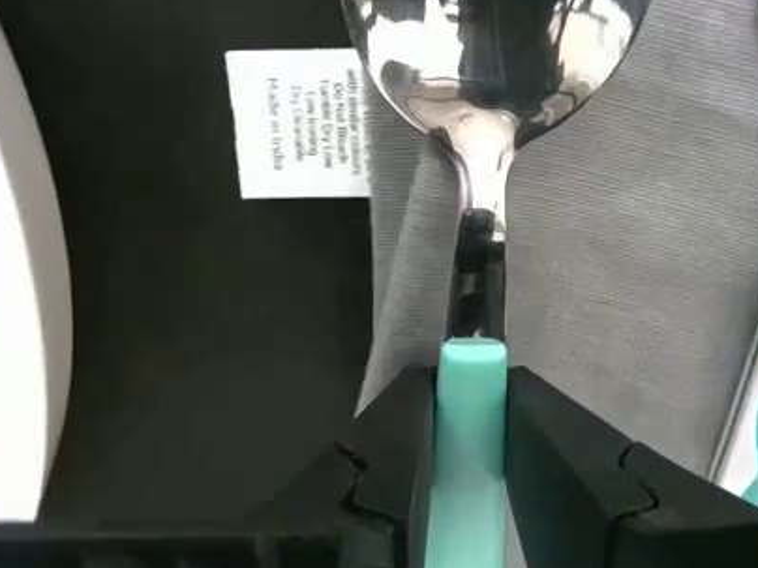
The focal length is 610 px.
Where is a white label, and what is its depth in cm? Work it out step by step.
Position in the image: (297, 89)
Endpoints: (295, 51), (299, 198)
Size in pixels = sqrt((299 - 295)^2 + (198 - 51)^2) = 147 px
Real size ≈ 2.5 cm
Depth = focal length * real size / size in pixels = 610 * 2.5 / 147 = 10.4 cm
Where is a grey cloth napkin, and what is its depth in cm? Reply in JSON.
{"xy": [655, 194], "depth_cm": 9.9}
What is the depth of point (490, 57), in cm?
8.3
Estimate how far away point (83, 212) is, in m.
0.117
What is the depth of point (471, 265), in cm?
9.4
